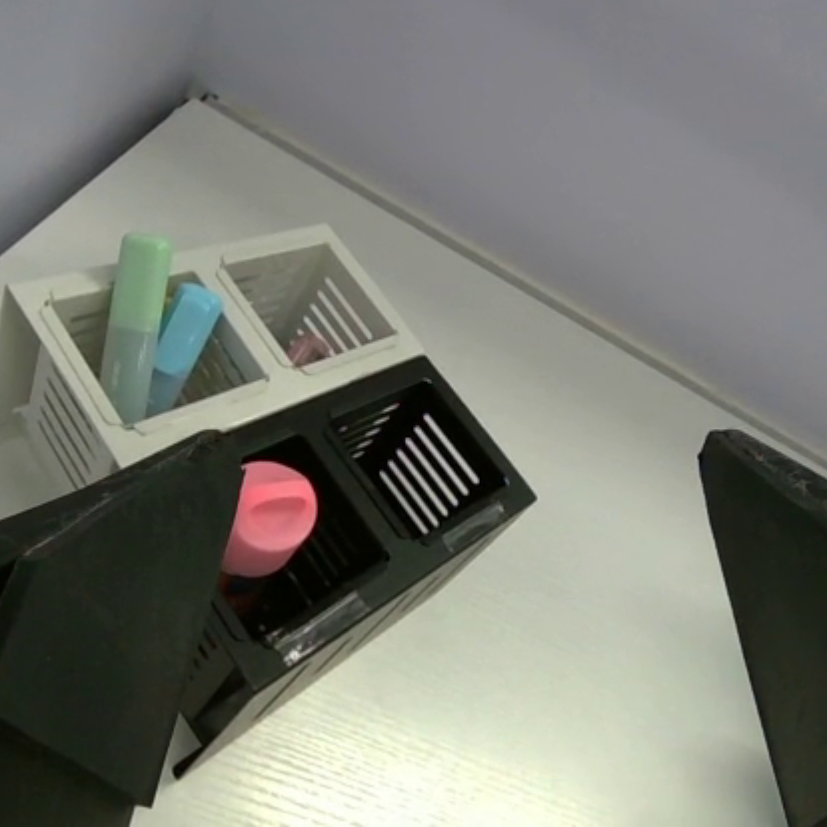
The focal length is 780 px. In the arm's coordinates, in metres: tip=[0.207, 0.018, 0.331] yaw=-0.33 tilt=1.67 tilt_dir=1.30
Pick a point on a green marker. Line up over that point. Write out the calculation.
Green marker: pixel (144, 252)
Spot straight below the gripper: below the picture
Error right in the picture ≈ -0.090 m
Error up in the picture ≈ 0.201 m
Picture right, in the arm's axes = (cos(yaw), sin(yaw)) = (cos(-0.33), sin(-0.33)) = (0.946, -0.324)
Picture up, in the arm's axes = (-sin(yaw), cos(yaw)) = (0.324, 0.946)
Move = error right × picture right + error up × picture up = -0.090 × (0.946, -0.324) + 0.201 × (0.324, 0.946) = (-0.020, 0.219) m
Target = tip + move = (0.207, 0.018) + (-0.020, 0.219) = (0.187, 0.237) m
Distance to move = √((-0.020)² + 0.219²) = 0.220 m
Lined up already (within 0.02 m)? 0.220 ≥ 0.02, so no
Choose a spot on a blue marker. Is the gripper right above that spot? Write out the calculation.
Blue marker: pixel (188, 322)
Spot straight below the gripper: below the picture
Error right in the picture ≈ -0.060 m
Error up in the picture ≈ 0.192 m
Picture right, in the arm's axes = (cos(yaw), sin(yaw)) = (cos(-0.33), sin(-0.33)) = (0.946, -0.324)
Picture up, in the arm's axes = (-sin(yaw), cos(yaw)) = (0.324, 0.946)
Move = error right × picture right + error up × picture up = -0.060 × (0.946, -0.324) + 0.192 × (0.324, 0.946) = (0.005, 0.201) m
Target = tip + move = (0.207, 0.018) + (0.005, 0.201) = (0.212, 0.219) m
Distance to move = √(0.005² + 0.201²) = 0.201 m
Lined up (within 0.02 m)? 0.201 ≥ 0.02, so no
